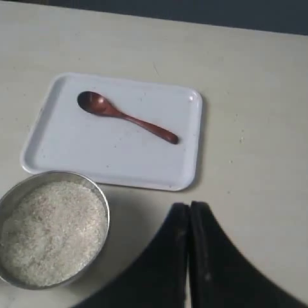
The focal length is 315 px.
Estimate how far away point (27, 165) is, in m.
0.46
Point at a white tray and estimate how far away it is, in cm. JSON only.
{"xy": [59, 155], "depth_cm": 48.1}
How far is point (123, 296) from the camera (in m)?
0.06
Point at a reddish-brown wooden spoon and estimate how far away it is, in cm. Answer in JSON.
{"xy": [126, 118], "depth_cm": 51.7}
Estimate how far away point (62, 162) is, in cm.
47.5
